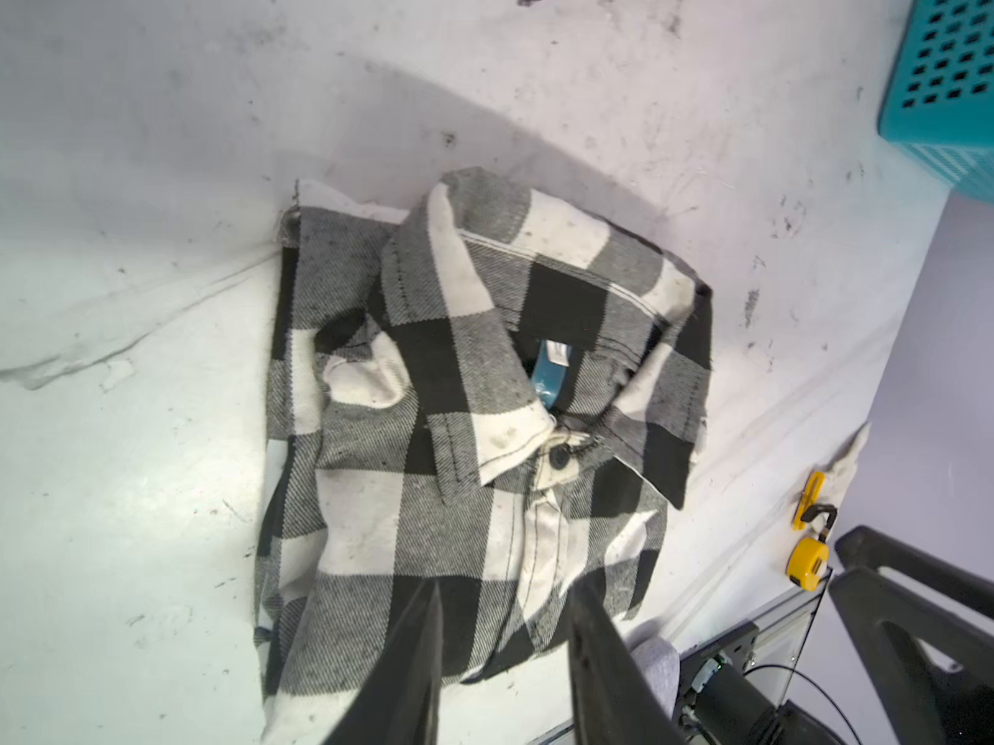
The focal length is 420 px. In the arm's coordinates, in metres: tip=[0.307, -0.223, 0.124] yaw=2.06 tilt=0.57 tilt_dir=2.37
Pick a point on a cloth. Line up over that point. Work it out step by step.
Cloth: pixel (431, 477)
Where the gripper would land: (404, 462)
Gap right in the picture ≈ 0.010 m
Gap up in the picture ≈ -0.007 m
Picture right, in the arm's axes = (cos(yaw), sin(yaw)) = (cos(2.06), sin(2.06)) = (-0.470, 0.883)
Picture up, in the arm's axes = (-sin(yaw), cos(yaw)) = (-0.883, -0.470)
Move = gap right × picture right + gap up × picture up = 0.010 × (-0.470, 0.883) + (-0.007) × (-0.883, -0.470) = (0.001, 0.012) m
Target = tip + move = (0.307, -0.223) + (0.001, 0.012) = (0.308, -0.211) m
Length of the move = √(0.001² + 0.012²) = 0.012 m
Lined up to begin with (within 0.02 m)? 0.012 < 0.02, so yes
